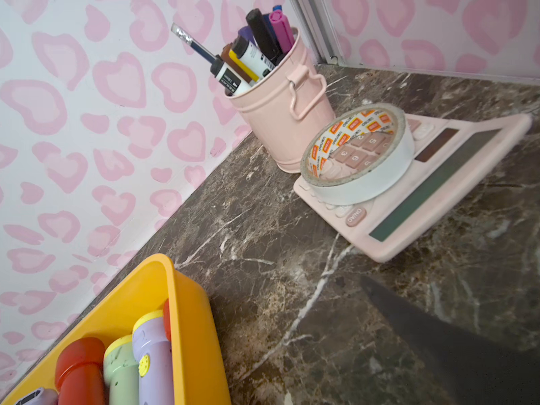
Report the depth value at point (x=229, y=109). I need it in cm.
approx. 44 cm
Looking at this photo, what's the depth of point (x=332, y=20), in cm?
approx. 37 cm
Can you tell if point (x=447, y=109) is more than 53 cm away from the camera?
no
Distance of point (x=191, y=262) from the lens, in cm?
approx. 31 cm
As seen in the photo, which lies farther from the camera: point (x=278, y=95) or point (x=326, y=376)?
point (x=278, y=95)
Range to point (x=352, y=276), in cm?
approx. 19 cm
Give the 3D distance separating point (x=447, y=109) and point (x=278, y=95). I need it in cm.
approx. 17 cm
